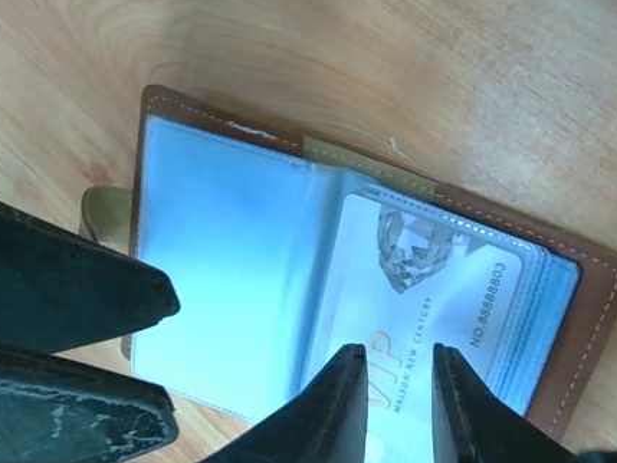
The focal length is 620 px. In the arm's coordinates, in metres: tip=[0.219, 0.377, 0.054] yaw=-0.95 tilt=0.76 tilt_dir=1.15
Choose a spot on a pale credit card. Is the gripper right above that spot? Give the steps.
Pale credit card: at (423, 281)
Spot straight below the gripper: (424, 329)
Error right in the picture ≈ 0.000 m
Error up in the picture ≈ 0.014 m
Picture right, in the arm's axes = (cos(yaw), sin(yaw)) = (cos(-0.95), sin(-0.95)) = (0.582, -0.813)
Picture up, in the arm's axes = (-sin(yaw), cos(yaw)) = (0.813, 0.582)
Move = error right · picture right + error up · picture up = 0.000 · (0.582, -0.813) + 0.014 · (0.813, 0.582) = (0.011, 0.008) m
Target = tip + move = (0.219, 0.377) + (0.011, 0.008) = (0.230, 0.385) m
Length of the move = √(0.011² + 0.008²) = 0.014 m
Lined up (within 0.02 m)? 0.014 < 0.02, so yes
